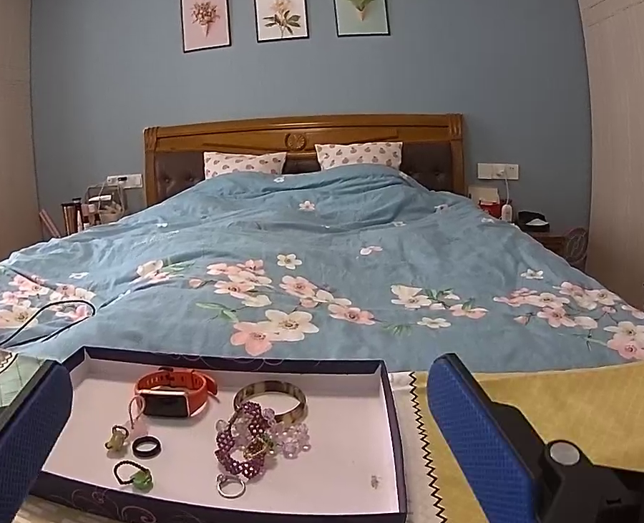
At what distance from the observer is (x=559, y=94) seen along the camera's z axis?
2190 millimetres

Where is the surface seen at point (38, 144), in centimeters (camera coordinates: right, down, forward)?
(-193.9, -81.1, 251.3)

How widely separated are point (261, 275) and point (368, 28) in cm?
188.0

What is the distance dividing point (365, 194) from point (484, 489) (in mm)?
1862

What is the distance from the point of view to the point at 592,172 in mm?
2267

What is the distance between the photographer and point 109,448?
286 millimetres

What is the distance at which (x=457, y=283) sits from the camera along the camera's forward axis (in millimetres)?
976

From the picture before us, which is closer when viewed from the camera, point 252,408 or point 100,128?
point 252,408

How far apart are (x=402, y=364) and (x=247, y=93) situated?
2132 mm

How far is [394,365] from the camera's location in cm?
57.8

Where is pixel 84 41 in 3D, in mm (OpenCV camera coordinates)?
(-1512, -1457, 2307)

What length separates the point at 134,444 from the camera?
296mm

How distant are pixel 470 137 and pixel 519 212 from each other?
52.0cm

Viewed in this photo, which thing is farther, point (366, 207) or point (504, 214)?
point (504, 214)

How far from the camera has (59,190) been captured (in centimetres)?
258.6

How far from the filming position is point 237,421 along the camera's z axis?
321mm

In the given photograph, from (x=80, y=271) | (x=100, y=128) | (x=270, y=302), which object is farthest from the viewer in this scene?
(x=100, y=128)

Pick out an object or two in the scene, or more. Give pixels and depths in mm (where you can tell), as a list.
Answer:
- gold bangle (272, 399)
- black ring (147, 448)
- small silver ring (231, 487)
- yellow cloth (625, 433)
- orange watch (174, 394): 337 mm
